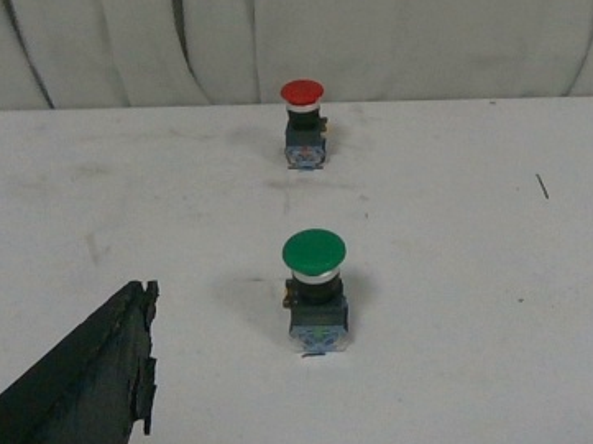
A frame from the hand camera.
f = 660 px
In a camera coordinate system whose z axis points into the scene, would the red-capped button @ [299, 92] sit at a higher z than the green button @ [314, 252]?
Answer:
yes
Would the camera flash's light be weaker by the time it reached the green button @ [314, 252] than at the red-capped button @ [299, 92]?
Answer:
no
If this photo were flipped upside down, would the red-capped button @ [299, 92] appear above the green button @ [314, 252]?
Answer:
no
